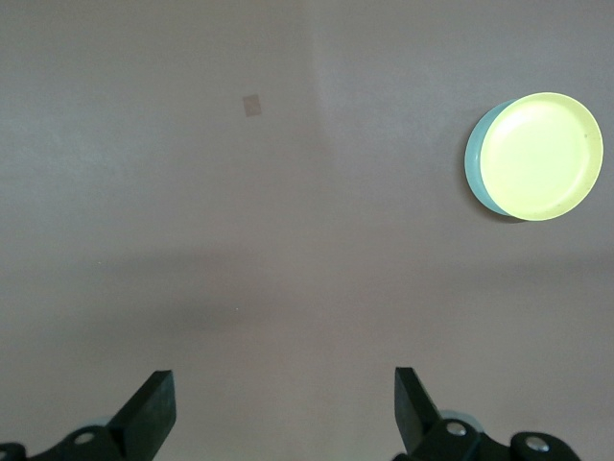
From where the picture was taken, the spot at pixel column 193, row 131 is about 55.5 centimeters away.
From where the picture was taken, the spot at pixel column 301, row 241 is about 58.6 centimeters away.
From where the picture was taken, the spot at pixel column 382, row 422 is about 64.2 centimeters away.
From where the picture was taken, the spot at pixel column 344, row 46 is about 54.0 centimeters away.
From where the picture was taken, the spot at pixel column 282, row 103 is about 55.1 centimeters away.
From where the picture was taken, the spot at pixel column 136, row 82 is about 54.1 centimeters away.
